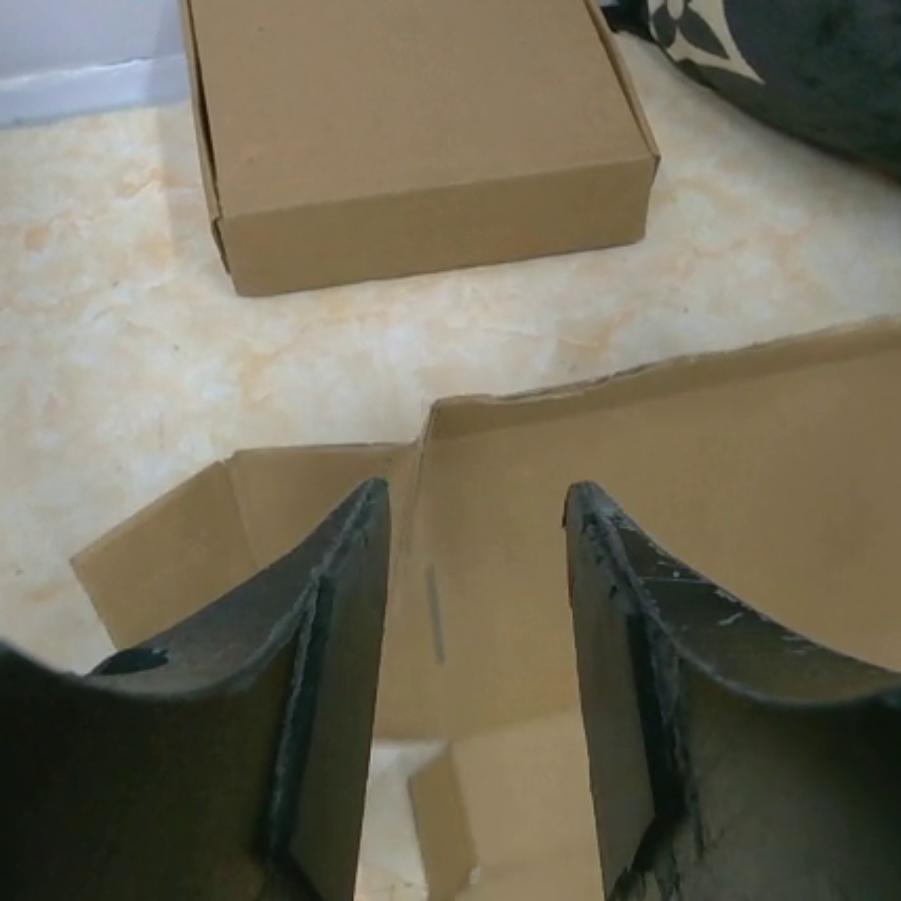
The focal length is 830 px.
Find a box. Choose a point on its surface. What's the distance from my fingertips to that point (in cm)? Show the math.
Where the fingertips would meet: pixel (487, 503), depth ≈ 14.9 cm
Box: pixel (398, 123), depth ≈ 47.9 cm
Forward = object depth − fingertip depth = 47.9 − 14.9 = 33.0 cm
Right of the fingertips ≈ -5.0 cm
Down from the fingertips ≈ -17.9 cm
Total distance = √(forward² + right² + down²) = √(33.0² + (-5.0)² + (-17.9)²) = 37.9 cm
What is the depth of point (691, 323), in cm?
51.3
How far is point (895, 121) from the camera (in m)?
0.483
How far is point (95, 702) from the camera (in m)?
0.042
